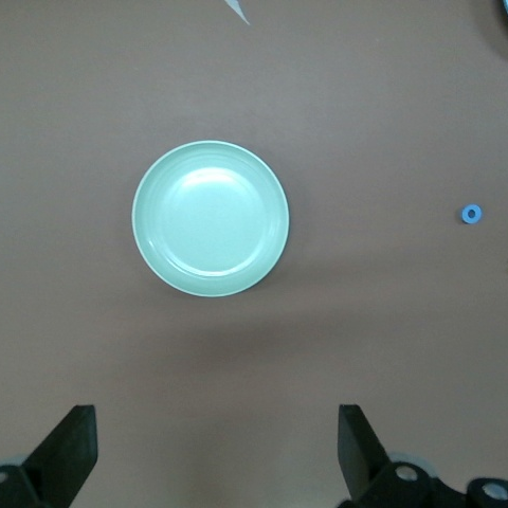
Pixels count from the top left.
Test item: indicate whether the blue plate seen at 210,203 is located left or right of the gripper.
Answer:
left
From the camera's perspective on the wrist, up or down to point at the blue plate seen at 210,203?
Answer:
up
How much farther forward along the gripper's pointing direction is the blue plate seen at 210,203 than the fingertips, in inches? Digits only.
Answer:
15.0
